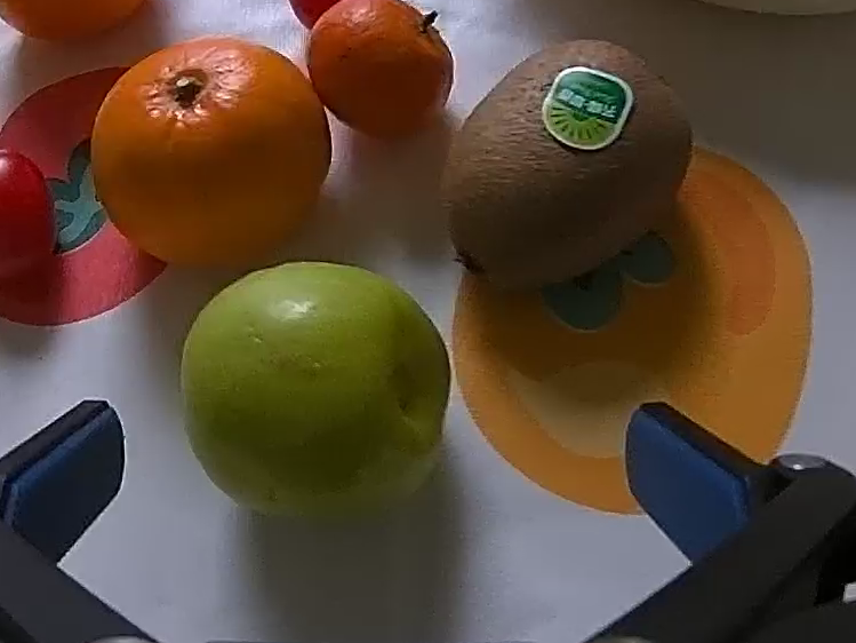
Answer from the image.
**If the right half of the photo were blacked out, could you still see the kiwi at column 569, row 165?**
no

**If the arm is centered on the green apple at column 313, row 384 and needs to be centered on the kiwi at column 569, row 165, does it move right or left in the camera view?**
right

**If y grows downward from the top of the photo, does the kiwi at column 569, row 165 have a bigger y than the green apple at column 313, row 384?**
no

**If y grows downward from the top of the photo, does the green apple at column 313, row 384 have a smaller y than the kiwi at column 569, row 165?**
no

